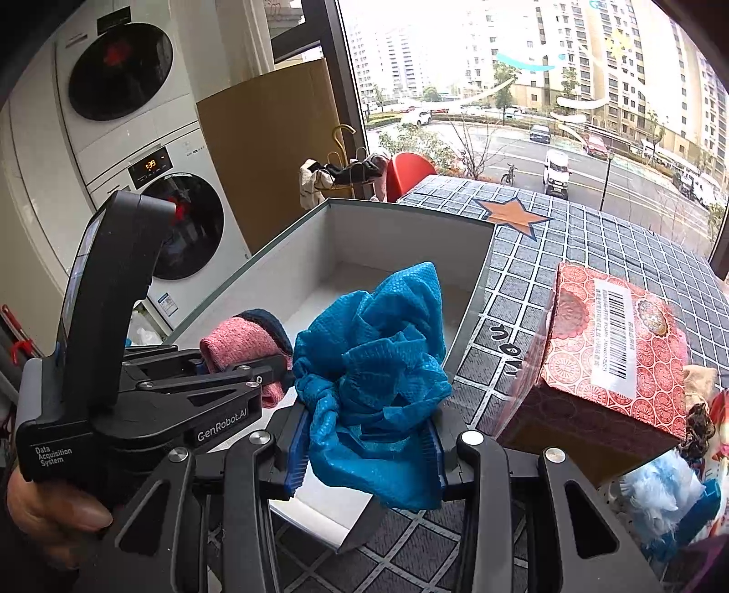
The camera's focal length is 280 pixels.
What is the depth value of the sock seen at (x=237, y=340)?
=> About 15.8 cm
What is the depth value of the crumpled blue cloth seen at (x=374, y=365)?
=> About 9.3 cm
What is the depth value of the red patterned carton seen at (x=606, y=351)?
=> About 7.4 cm
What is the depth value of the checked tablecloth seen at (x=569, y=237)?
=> About 36.4 cm
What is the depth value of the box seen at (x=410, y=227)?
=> About 29.2 cm
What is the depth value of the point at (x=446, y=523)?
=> About 15.2 cm
